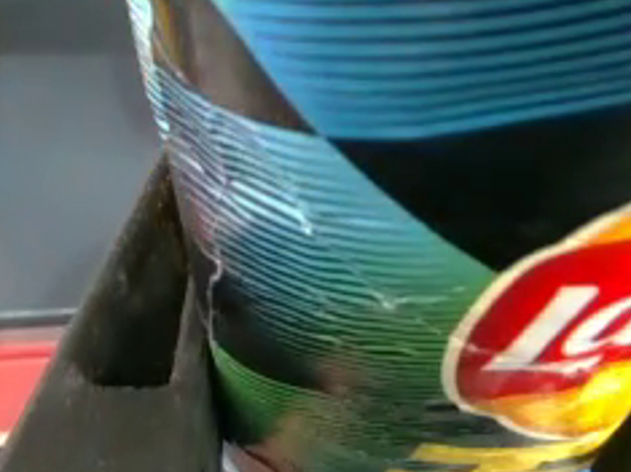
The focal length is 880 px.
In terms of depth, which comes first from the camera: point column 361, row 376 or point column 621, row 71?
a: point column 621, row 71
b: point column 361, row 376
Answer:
a: point column 621, row 71
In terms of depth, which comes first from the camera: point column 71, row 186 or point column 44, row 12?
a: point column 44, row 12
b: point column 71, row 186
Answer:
b: point column 71, row 186
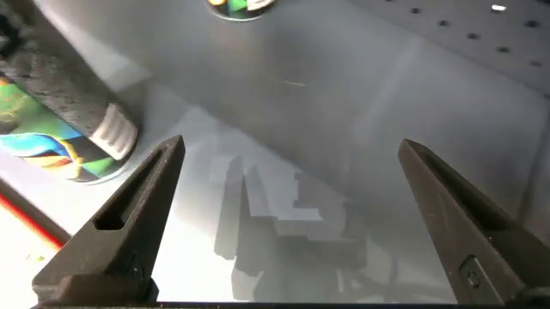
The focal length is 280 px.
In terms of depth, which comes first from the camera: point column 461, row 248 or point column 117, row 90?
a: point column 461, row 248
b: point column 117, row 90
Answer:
a: point column 461, row 248
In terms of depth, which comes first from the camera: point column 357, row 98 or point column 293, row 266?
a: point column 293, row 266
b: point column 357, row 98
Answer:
a: point column 293, row 266
